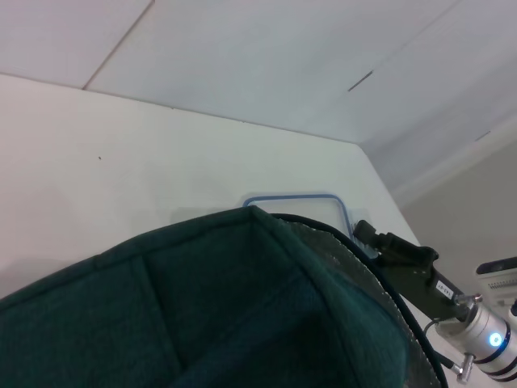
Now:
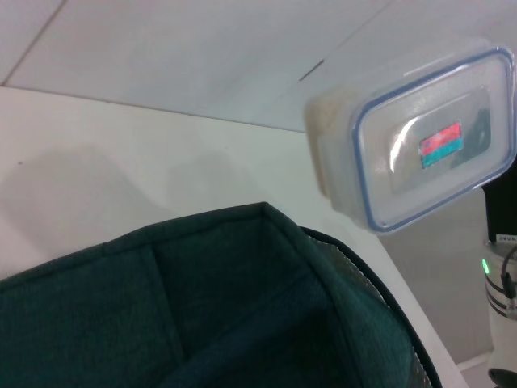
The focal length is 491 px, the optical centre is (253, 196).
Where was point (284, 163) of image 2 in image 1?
[330, 171]
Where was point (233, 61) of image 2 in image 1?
[287, 70]
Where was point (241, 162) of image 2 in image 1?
[289, 167]
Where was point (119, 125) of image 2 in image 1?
[180, 128]
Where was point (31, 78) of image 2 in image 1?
[108, 83]
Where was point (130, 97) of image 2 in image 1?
[191, 103]
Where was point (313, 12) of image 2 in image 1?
[364, 25]
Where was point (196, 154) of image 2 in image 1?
[248, 158]
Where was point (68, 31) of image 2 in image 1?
[144, 41]
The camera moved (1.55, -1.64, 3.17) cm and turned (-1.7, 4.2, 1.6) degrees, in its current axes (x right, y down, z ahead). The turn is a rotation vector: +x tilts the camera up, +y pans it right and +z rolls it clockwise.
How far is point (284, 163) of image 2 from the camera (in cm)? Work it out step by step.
Same point in image 1: (330, 171)
Lens distortion: small
Without the rotation = (330, 171) rotated by (1.7, -4.2, -1.6) degrees = (293, 155)
Shift in x = 293 - 284 = 9 px, too small to triangulate
Depth ≈ 77.1 cm
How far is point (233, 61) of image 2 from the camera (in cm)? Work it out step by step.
Same point in image 1: (287, 70)
Lens distortion: small
Without the rotation = (287, 70) rotated by (1.7, -4.2, -1.6) degrees = (247, 54)
Shift in x = 247 - 233 = 14 px
Pixels from centre = 247 - 253 = -6 px
Depth = (focal length · move right - pixels from centre · move ahead) / shift = (491 · 1.55 - (-6) · 3.17) / 14 = (761.05 - (-19.02)) / 14 = 780.07 / 14 = 55.7 cm
